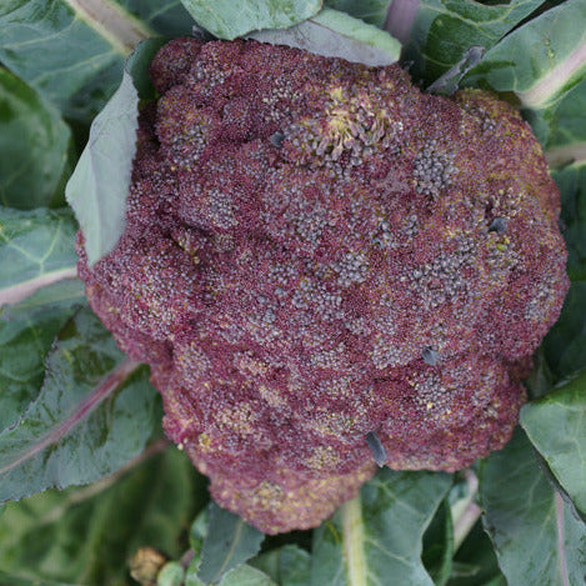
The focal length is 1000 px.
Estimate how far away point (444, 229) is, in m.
0.339
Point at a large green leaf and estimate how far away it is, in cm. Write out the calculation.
Location: (110, 158)
Edge pixels: (90, 263), (145, 40)
Span in the image = sqrt((145 - 90)^2 + (263 - 40)^2) = 230 px
Actual span ≈ 7.3 cm
Distance = focal length * actual span / span in the image = 1000 * 7.3 / 230 = 31.7 cm
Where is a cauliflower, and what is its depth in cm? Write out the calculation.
Location: (329, 271)
Edge pixels: (216, 43), (422, 466)
Span in the image = sqrt((422 - 216)^2 + (466 - 43)^2) = 470 px
Actual span ≈ 16.5 cm
Distance = focal length * actual span / span in the image = 1000 * 16.5 / 470 = 35.1 cm
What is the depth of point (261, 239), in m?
0.348
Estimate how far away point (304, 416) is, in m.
0.369
